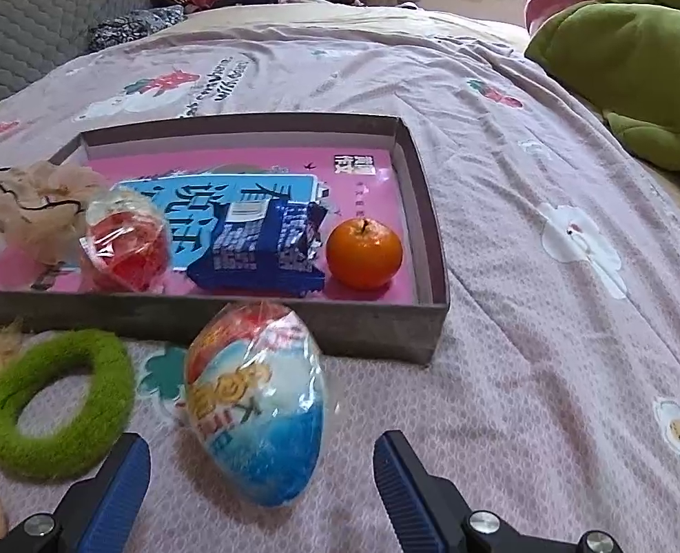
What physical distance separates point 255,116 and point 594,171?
0.33m

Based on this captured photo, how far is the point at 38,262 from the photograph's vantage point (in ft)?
0.76

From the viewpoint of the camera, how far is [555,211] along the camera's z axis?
0.29 meters

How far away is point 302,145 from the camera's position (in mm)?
348

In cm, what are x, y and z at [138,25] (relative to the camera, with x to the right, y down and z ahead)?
(-55.9, -79.2, 101.8)

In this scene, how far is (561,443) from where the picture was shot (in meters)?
0.15

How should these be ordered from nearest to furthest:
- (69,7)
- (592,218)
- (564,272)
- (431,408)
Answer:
1. (431,408)
2. (564,272)
3. (592,218)
4. (69,7)

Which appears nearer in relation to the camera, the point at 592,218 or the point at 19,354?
the point at 19,354

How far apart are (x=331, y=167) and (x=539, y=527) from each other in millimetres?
275

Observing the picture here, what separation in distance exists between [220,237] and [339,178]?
12.9cm

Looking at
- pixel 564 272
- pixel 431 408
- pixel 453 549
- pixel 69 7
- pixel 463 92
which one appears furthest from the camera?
pixel 69 7

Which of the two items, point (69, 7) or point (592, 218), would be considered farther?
point (69, 7)

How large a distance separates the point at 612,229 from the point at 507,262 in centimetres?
12.3

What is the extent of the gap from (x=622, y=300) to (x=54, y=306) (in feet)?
1.06

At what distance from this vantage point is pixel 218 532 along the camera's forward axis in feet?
0.40

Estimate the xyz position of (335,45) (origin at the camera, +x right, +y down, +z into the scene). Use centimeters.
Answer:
(0.8, -39.4, 64.6)

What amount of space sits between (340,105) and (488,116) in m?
0.16

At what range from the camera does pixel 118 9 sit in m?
1.13

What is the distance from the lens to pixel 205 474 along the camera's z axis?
0.14 m

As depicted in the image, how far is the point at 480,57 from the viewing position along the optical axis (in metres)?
0.63

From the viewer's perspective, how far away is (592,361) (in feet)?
0.60

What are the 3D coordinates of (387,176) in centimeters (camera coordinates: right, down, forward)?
(3.7, -7.5, 31.2)

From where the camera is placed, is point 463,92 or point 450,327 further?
point 463,92
